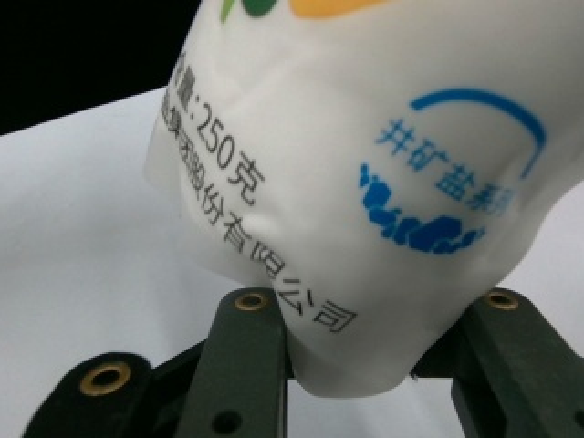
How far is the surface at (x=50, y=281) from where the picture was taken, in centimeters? 19.8 cm
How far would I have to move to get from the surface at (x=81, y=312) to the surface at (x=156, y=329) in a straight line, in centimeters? 4.0 cm
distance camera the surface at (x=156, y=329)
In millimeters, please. 165 mm
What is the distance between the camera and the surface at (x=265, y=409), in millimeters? 52 mm
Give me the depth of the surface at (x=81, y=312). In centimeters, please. 18.0 cm
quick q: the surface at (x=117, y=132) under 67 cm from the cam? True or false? true
